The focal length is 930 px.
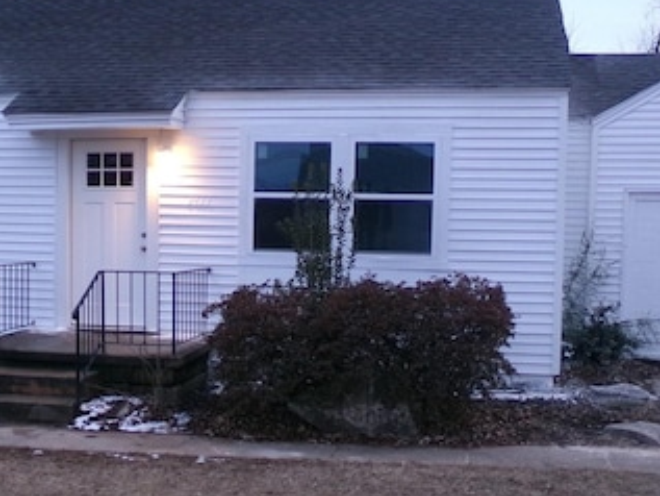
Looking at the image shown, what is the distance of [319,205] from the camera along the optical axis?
914 cm

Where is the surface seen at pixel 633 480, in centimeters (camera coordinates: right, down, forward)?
(213, 163, 647)

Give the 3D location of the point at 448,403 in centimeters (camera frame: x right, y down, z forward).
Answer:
(103, 135, 798)

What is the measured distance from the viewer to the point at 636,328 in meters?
12.3

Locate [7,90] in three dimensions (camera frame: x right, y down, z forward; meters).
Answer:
(-3.67, -1.78, 10.54)

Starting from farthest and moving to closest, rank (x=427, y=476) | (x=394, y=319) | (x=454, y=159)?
1. (x=454, y=159)
2. (x=394, y=319)
3. (x=427, y=476)

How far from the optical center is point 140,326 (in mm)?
10240

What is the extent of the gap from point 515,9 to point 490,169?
2.58 meters

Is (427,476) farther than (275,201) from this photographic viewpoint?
No

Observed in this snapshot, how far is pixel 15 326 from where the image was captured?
33.6ft

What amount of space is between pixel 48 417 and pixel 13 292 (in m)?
2.41

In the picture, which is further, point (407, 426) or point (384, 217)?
point (384, 217)

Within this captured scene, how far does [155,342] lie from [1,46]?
184 inches

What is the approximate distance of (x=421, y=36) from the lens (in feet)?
35.6

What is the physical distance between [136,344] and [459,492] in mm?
4479

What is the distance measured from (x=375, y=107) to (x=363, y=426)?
3643mm

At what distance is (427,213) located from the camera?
9900 millimetres

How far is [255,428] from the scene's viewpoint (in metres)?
7.95

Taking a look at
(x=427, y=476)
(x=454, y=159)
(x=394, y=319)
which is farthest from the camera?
(x=454, y=159)

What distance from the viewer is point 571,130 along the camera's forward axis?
12.4 meters

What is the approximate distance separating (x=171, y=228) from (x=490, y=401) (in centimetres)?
392

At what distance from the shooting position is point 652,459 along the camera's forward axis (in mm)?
7234
